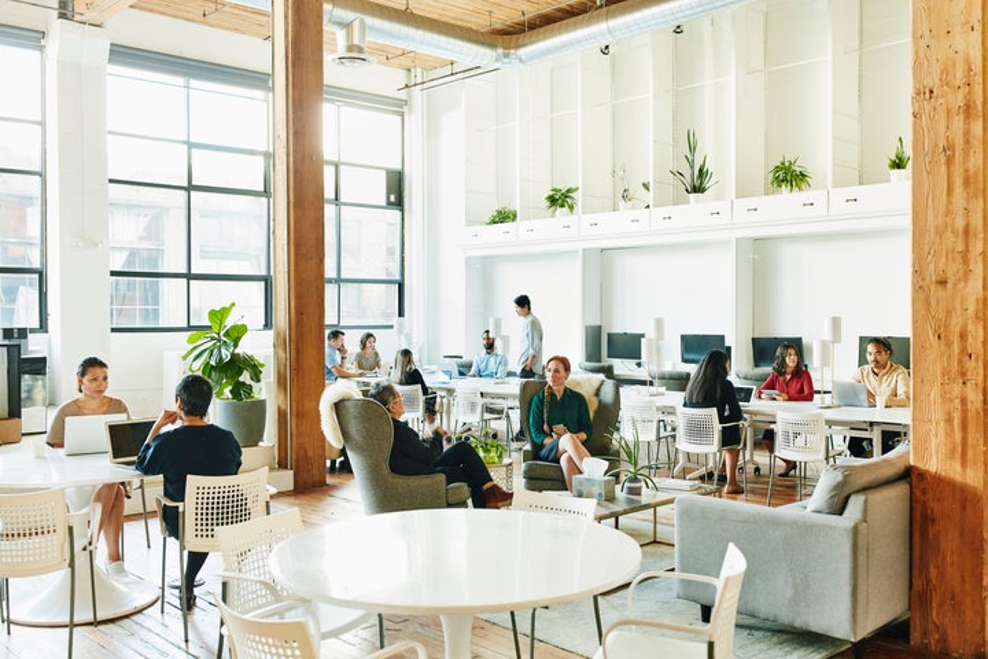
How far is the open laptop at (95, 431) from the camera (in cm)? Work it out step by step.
Edges: (64, 424), (126, 420)
True size ~ 33.2 cm
Size in pixels = sqrt((126 - 64)**2 + (424 - 420)**2) = 62 px
Focal length ~ 900 px
Depth = focal length * true size / size in pixels = 900 * 33.2 / 62 = 481.9 cm
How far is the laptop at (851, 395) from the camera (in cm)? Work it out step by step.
Edges: (833, 394), (867, 394)
True size ~ 26.6 cm
Size in pixels = 867 - 833 = 34 px
Depth = focal length * true size / size in pixels = 900 * 26.6 / 34 = 704.1 cm
